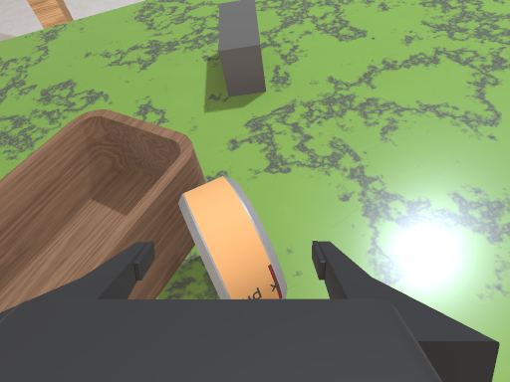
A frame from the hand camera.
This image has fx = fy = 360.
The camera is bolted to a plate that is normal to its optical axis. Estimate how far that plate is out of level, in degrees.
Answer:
39
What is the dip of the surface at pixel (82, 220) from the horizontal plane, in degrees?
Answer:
0
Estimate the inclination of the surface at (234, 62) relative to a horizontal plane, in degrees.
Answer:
90
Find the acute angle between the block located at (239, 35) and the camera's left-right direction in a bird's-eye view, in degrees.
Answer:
87
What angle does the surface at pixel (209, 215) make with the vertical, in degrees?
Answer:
87
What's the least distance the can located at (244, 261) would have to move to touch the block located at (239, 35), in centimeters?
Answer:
16.7
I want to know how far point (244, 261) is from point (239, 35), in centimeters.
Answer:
26.2
